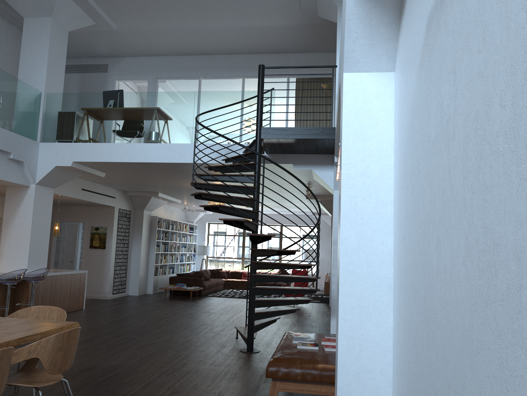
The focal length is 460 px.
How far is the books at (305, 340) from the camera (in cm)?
515.6
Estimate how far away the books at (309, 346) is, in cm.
488.7
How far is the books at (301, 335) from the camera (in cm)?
547.7
